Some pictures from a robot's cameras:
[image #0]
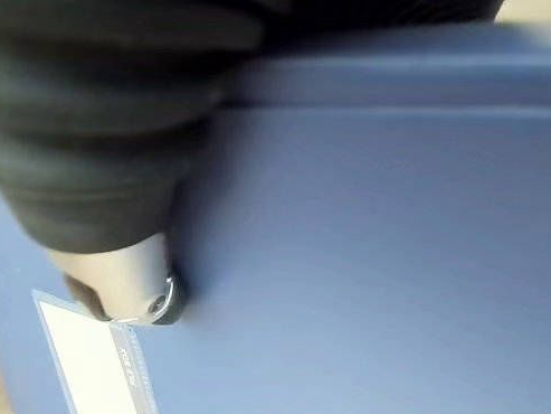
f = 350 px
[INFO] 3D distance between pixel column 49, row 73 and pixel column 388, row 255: 6 cm.
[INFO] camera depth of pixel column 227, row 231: 7 cm.
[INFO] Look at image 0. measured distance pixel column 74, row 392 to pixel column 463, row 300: 15 cm.
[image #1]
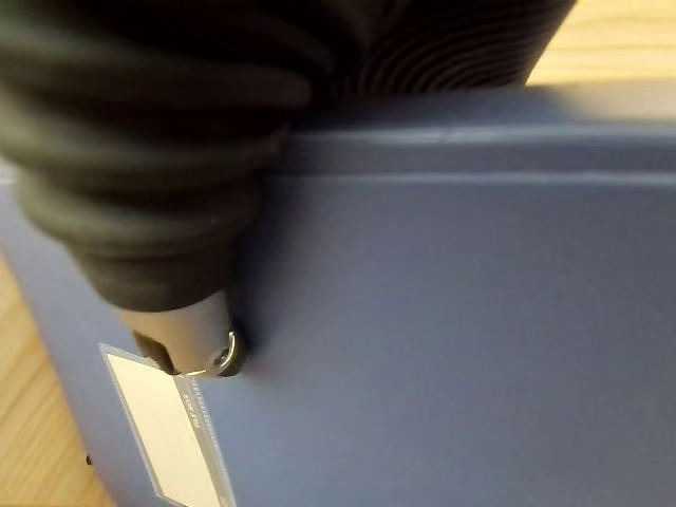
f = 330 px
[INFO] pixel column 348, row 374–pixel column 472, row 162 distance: 7 cm.
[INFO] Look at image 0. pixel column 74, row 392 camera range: 14 cm.
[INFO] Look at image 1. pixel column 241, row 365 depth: 13 cm.
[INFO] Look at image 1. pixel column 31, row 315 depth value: 20 cm.
